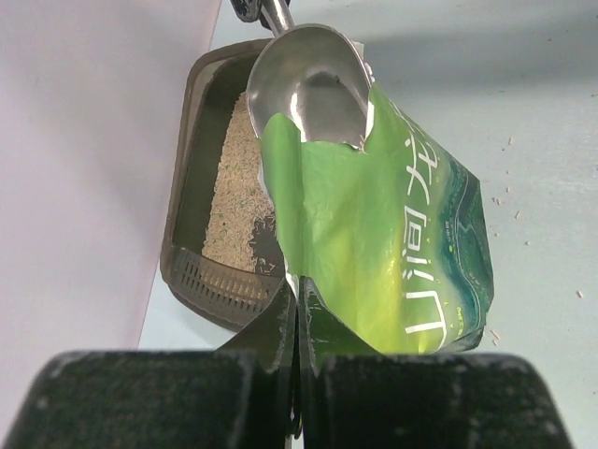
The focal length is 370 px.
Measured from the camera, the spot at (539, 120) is 35.7 cm away.
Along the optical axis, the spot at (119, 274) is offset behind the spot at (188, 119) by 9.1 cm.
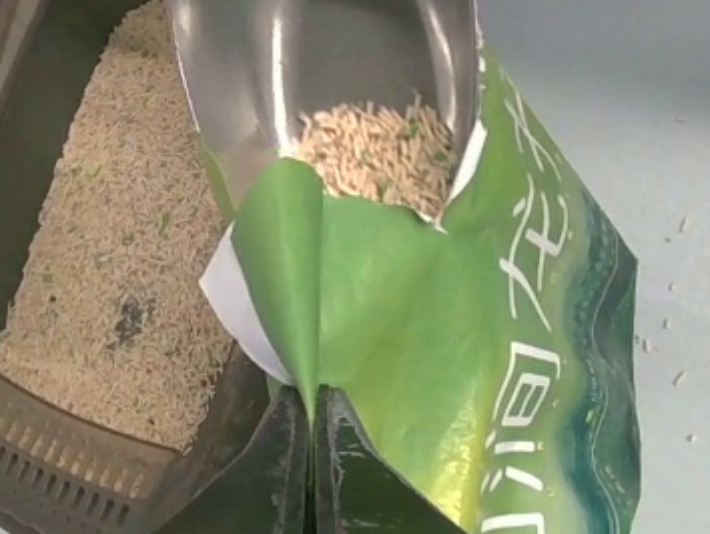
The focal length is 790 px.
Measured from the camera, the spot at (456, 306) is 20.1 cm away.
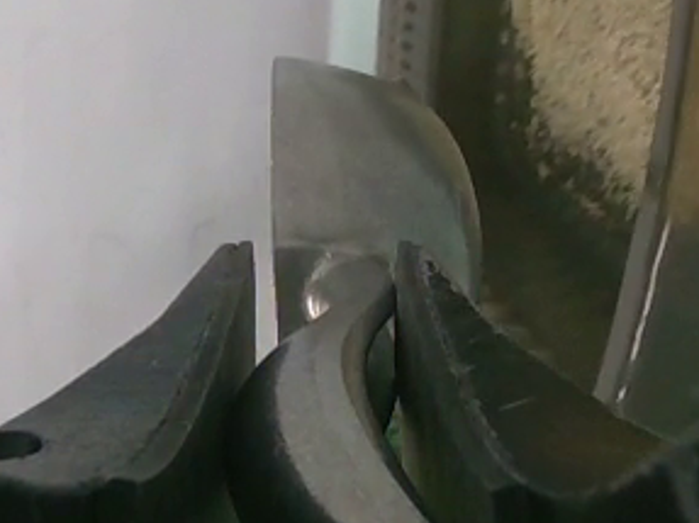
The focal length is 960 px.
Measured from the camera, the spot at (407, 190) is 17.2 cm away.
